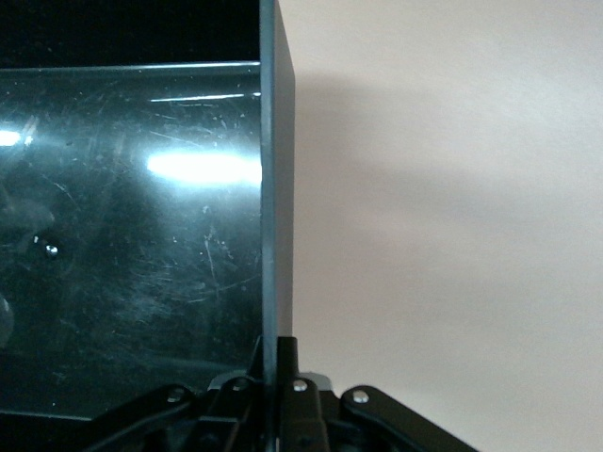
> Work out which of the box at column 133, row 234 and the surface at column 207, row 394 is closer to the camera.
surface at column 207, row 394
> Distance of the surface at column 320, row 106 from the lens, in cm? No need to be exact.
27
> How far is the surface at column 210, row 192 from where the picture was taken, in cm? No need to be exact.
20
> Guess how far the surface at column 107, row 55 is from the lens. (Unit: cm) No need to be exact.
19
> Which object has the greater depth, the surface at column 138, row 206 or the surface at column 458, row 70?
surface at column 458, row 70
> What is the depth value of the surface at column 360, row 171, in cm? No need to be exact.
28
> Measure the straight-line distance from the surface at column 360, row 171 to the box at column 133, row 234. (Unit: cm) No need to be exact.
17
